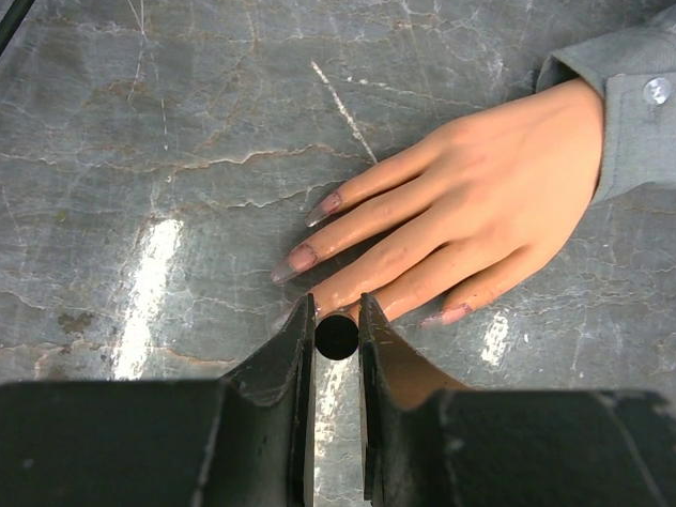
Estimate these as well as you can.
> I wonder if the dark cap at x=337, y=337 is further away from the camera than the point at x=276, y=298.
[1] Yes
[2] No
[2]
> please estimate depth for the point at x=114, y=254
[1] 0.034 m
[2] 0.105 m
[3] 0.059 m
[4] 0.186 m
[4]
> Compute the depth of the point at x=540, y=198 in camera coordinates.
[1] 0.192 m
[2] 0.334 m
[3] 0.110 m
[1]
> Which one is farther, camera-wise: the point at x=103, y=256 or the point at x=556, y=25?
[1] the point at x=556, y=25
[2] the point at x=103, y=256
[1]
